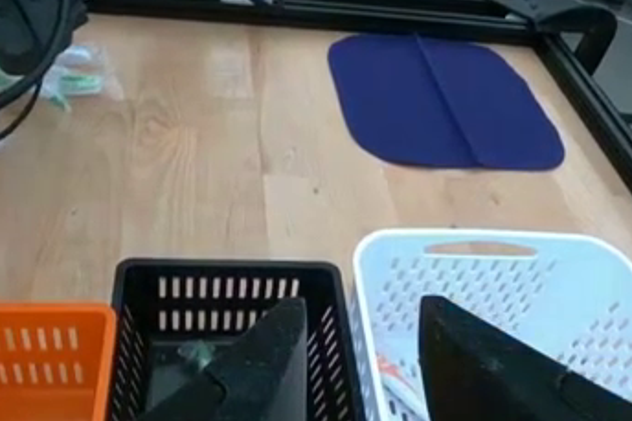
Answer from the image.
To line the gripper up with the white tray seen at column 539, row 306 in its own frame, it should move 12.4 centimeters to the right and 11.0 centimeters down.
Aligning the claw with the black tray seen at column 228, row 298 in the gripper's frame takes 4.9 centimeters to the left and 9.3 centimeters down.
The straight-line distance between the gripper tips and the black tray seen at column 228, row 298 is 20.9 centimeters.
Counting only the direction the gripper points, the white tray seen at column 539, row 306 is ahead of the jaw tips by 20.2 centimeters.
